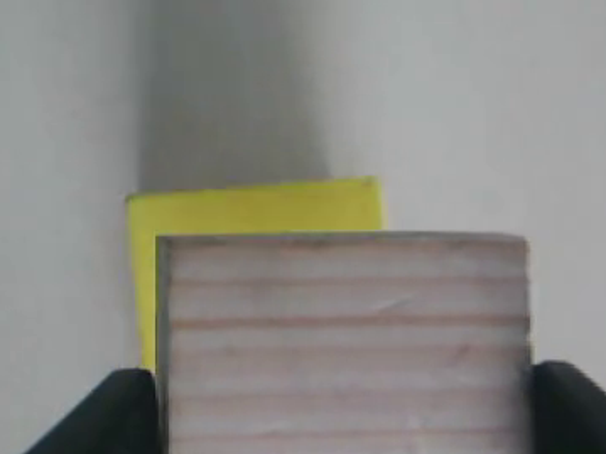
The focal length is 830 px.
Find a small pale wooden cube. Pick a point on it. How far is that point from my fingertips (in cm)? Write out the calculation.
Where the fingertips would meet: at (342, 429), depth ≈ 12.0 cm
Small pale wooden cube: at (343, 372), depth ≈ 10.8 cm
Forward = object depth − fingertip depth = 10.8 − 12.0 = -1.2 cm
Right of the fingertips ≈ 0.0 cm
Down from the fingertips ≈ -1.1 cm
Straight-line distance = √(forward² + right² + down²) = √((-1.2)² + 0.0² + (-1.1)²) = 1.6 cm
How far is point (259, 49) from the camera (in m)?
0.348
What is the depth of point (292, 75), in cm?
34.9
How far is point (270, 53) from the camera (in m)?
0.349
